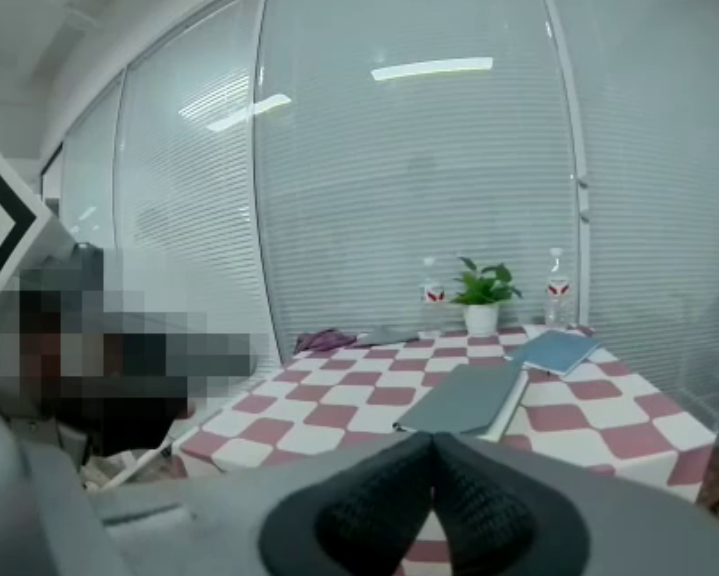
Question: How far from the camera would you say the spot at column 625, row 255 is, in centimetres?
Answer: ~59.1 centimetres

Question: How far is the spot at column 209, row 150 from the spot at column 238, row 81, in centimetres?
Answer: ~30.3 centimetres

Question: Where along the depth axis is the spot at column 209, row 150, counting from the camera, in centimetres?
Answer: ~104.7 centimetres

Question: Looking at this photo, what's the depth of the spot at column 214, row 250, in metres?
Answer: ~1.095 metres

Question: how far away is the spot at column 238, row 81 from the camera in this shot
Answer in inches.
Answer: ~38.0 inches

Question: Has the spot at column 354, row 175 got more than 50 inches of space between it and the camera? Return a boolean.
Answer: false

